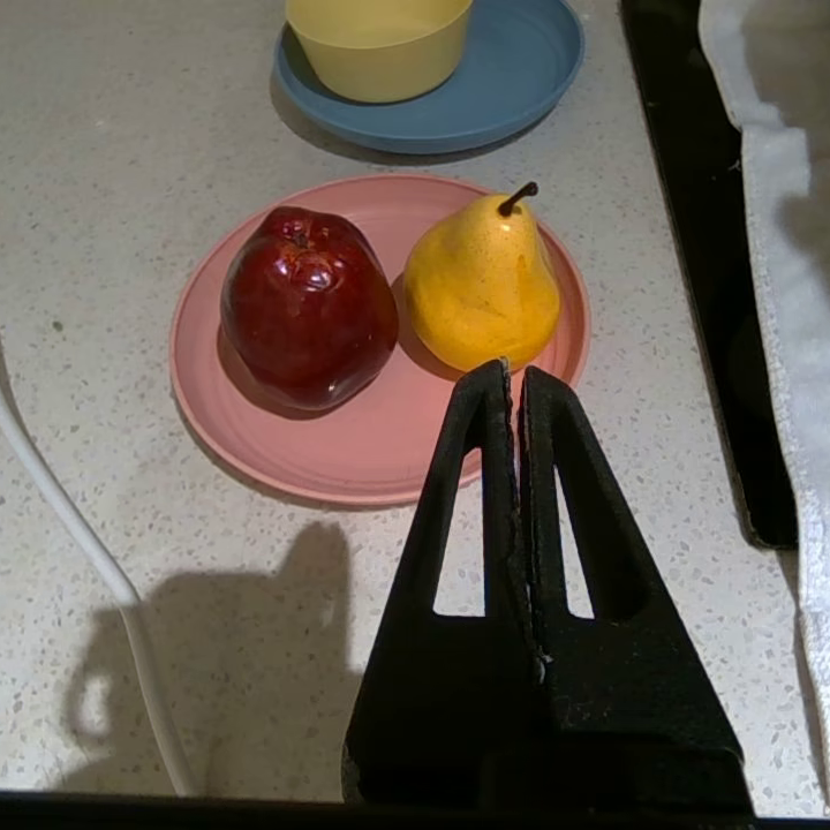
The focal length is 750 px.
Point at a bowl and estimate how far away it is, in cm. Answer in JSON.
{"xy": [397, 55], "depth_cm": 43.1}
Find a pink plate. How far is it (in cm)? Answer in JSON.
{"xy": [345, 457], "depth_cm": 32.2}
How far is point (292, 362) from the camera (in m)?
0.290
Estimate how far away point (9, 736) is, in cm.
26.6
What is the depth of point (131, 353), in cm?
36.1
